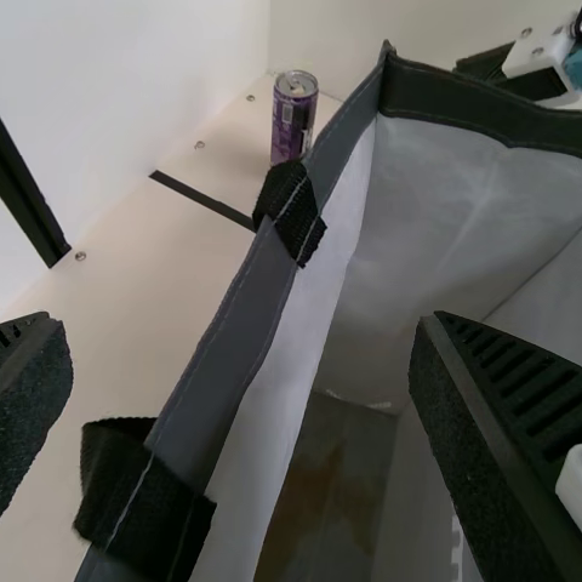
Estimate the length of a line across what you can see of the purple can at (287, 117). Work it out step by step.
Physical size: about 5.3 cm
Edges: (273, 117), (315, 118)
Size in pixels = sqrt((315 - 273)^2 + (118 - 117)^2) = 42 px
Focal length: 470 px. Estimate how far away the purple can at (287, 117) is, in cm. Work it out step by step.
Distance = focal length * physical size / size in pixels = 470 * 5.3 / 42 = 59.3 cm
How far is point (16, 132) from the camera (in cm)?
47.2
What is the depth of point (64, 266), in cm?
61.1
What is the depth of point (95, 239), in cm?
63.5
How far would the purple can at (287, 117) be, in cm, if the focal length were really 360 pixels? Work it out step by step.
Distance = focal length * physical size / size in pixels = 360 * 5.3 / 42 = 45.4 cm
